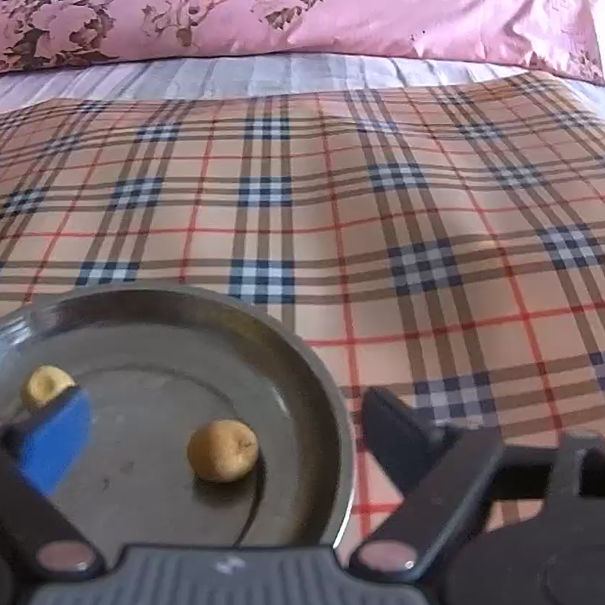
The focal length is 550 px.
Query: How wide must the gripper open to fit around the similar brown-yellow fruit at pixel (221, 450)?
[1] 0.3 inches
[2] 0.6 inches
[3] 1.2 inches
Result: 3
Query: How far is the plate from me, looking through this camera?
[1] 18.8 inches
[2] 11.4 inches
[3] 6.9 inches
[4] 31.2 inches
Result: 2
